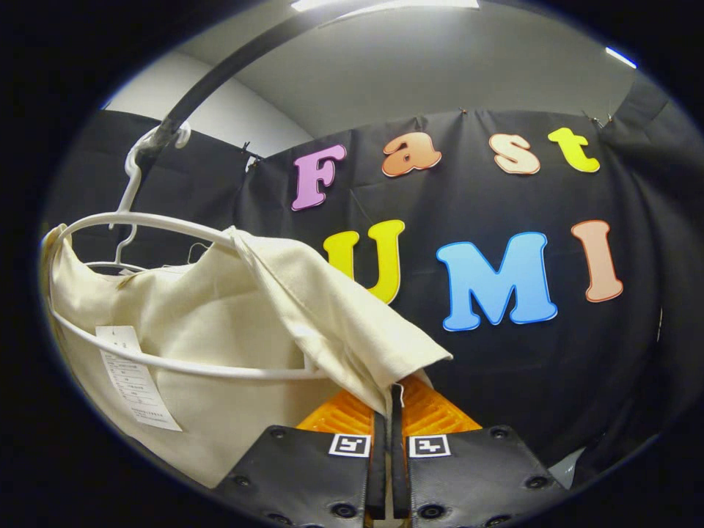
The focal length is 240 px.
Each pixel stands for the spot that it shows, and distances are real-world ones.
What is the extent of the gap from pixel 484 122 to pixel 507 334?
0.910m

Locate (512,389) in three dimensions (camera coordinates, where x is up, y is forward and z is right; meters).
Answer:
(-0.422, 0.471, 0.452)

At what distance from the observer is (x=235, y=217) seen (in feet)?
3.126

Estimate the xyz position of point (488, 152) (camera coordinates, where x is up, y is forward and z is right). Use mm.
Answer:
(464, 646, 468)

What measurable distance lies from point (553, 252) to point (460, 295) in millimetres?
332

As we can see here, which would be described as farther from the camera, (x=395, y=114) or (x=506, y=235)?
(x=395, y=114)

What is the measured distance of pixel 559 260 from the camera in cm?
48.8

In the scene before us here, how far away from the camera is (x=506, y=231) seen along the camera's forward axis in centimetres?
57.9

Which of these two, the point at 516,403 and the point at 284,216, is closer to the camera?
the point at 516,403

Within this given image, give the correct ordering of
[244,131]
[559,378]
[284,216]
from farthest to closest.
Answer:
[244,131], [284,216], [559,378]

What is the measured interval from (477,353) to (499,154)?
0.768 meters

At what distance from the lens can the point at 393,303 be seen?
675mm

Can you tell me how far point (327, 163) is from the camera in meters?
0.910

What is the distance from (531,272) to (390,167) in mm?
628

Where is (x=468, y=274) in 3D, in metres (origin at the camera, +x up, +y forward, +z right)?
(-0.034, 0.604, 0.329)

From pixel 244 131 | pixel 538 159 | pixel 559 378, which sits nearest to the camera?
pixel 559 378

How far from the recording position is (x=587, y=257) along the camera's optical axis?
43.8 centimetres

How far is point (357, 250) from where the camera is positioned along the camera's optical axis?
0.763 m

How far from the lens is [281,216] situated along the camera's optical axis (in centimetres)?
94.2

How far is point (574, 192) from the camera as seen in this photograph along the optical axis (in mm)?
481

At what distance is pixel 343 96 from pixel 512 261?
227.1 centimetres

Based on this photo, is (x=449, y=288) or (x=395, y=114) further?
(x=395, y=114)

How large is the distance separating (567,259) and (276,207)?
43.74 inches
